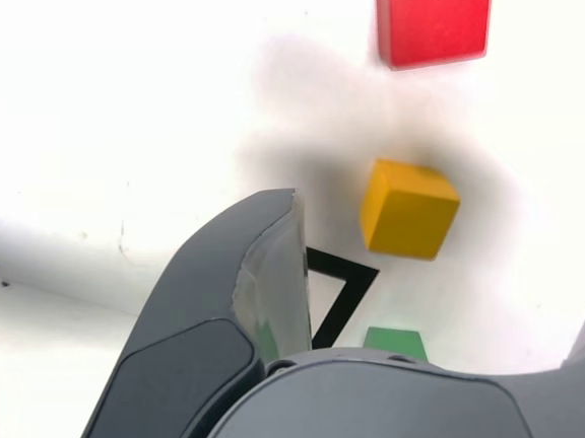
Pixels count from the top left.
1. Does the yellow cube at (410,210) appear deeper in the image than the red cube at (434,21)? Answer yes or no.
Yes.
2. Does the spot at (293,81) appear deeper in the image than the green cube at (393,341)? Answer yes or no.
No.
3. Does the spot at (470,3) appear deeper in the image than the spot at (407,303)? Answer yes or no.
No.
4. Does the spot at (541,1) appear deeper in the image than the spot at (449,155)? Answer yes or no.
No.
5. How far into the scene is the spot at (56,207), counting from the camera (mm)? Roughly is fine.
258
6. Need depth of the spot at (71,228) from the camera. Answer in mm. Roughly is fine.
266
